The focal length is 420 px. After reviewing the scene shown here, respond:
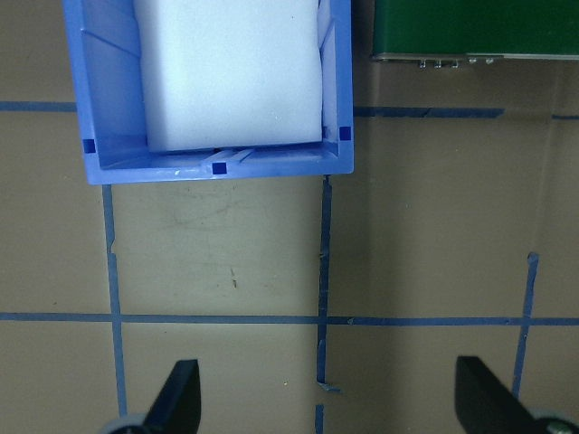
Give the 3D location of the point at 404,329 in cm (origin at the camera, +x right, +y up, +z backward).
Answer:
(13.2, -13.2, -49.4)

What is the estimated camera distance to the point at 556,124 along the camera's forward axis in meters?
0.443

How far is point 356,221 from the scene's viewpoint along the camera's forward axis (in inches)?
18.35

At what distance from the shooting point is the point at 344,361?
1.649 feet

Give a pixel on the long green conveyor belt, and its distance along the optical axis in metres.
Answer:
(479, 27), 0.356 metres

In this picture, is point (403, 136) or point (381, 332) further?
point (381, 332)

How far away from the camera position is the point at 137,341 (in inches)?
19.61

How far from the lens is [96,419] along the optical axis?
0.522m

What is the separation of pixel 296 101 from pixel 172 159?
130 mm

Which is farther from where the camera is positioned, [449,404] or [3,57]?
[449,404]

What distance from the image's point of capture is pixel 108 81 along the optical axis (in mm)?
335

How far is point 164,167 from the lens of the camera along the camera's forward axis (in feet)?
1.035

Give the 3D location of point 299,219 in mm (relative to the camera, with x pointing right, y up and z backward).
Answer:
(7, -2, -466)

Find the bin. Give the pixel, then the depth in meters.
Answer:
(338, 89), 0.308 meters

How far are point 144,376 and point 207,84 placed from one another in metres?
0.353

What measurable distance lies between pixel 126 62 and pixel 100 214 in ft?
0.585

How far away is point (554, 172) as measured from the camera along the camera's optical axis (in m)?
0.454

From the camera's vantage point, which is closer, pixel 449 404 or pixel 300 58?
pixel 300 58

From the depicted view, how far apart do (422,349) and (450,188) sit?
195 millimetres
